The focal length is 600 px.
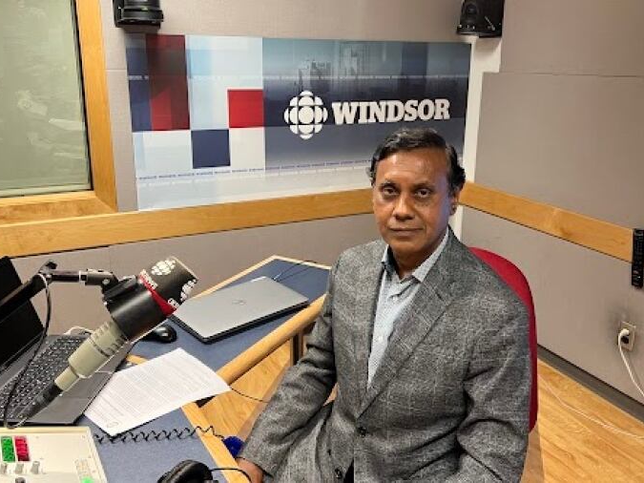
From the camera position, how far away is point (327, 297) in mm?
1520

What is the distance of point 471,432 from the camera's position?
1.24 metres

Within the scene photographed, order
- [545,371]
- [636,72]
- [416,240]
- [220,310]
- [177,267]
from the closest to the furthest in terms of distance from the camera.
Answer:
[177,267] < [416,240] < [220,310] < [636,72] < [545,371]

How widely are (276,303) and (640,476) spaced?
5.26 feet

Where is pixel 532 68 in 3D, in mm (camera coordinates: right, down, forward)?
(1047, -859, 2964)

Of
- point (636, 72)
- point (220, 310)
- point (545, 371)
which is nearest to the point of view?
point (220, 310)

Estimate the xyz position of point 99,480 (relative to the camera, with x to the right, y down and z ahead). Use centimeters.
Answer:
(-41, 44, 111)

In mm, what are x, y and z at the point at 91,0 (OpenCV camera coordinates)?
(-947, -988, 2472)

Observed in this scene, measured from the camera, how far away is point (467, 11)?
3122 mm

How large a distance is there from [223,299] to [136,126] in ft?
3.63

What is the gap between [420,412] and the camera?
129 cm

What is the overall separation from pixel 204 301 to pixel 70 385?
92 centimetres

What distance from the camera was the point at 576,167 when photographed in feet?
9.14

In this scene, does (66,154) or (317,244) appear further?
(317,244)

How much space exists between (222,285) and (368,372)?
0.96 metres

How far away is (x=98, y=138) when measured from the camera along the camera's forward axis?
264cm

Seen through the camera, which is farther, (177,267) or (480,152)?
(480,152)

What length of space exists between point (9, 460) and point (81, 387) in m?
0.37

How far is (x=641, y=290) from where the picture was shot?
2.54 meters

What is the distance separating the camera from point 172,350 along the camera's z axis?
5.59 feet

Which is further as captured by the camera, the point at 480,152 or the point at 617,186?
the point at 480,152

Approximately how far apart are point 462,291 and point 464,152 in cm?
238

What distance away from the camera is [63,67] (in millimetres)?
2568
